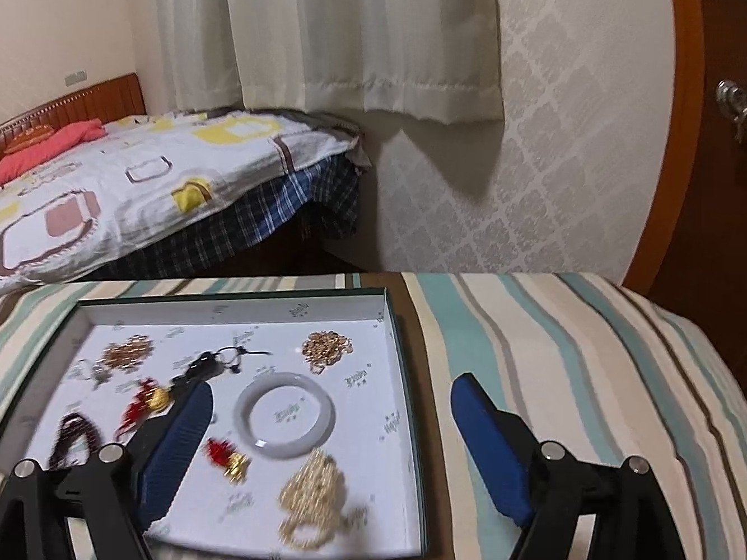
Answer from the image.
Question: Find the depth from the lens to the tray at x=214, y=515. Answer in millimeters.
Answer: 171 mm

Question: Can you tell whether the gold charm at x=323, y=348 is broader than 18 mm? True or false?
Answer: true

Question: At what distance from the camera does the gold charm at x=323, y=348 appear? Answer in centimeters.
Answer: 27.9 cm

